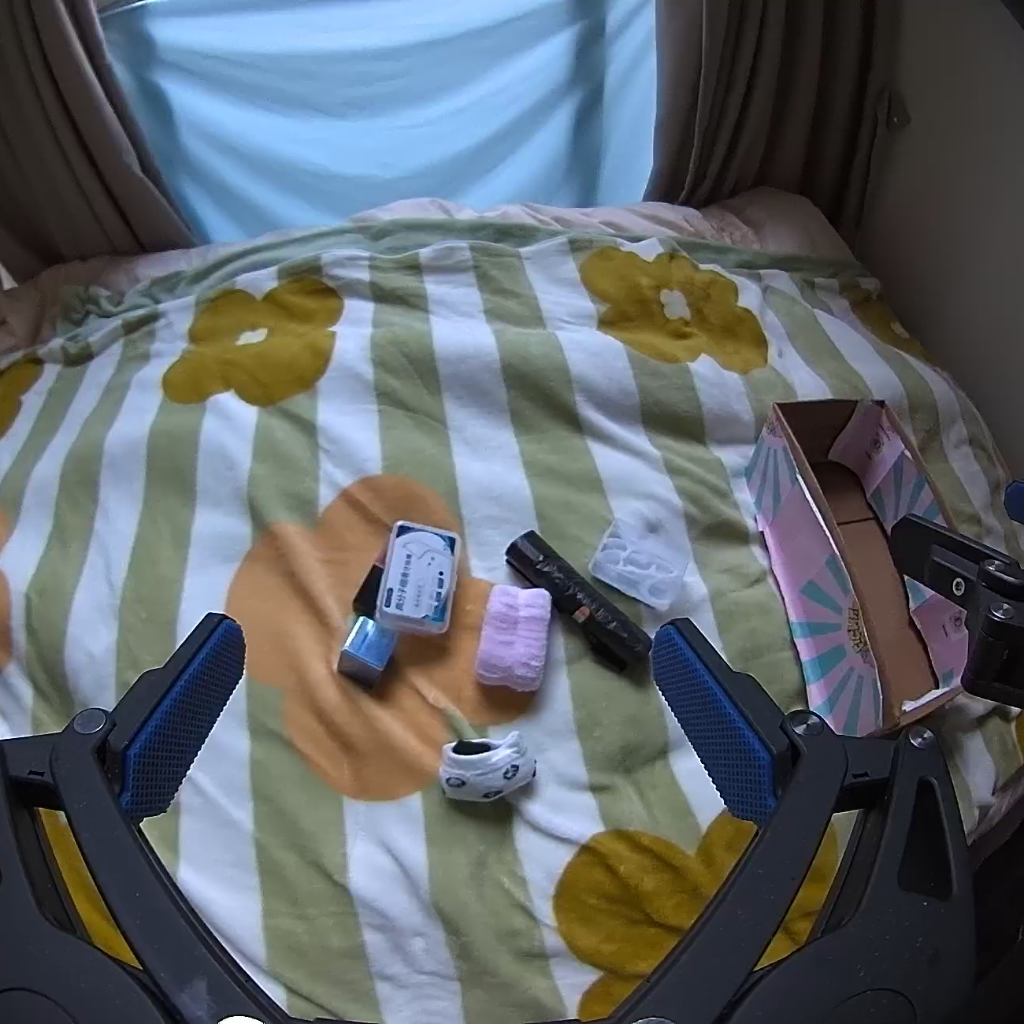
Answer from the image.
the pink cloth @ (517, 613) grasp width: 5.0 centimeters
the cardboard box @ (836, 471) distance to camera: 43.1 centimeters
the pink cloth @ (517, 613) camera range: 35.9 centimeters
